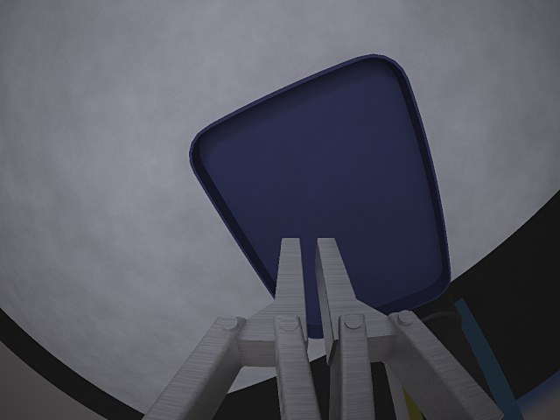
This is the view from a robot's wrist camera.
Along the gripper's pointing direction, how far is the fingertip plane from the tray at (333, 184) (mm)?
~126 mm.
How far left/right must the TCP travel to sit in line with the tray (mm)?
Right: 33 mm.
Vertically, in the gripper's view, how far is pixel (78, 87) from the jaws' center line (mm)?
Up: 68 mm.
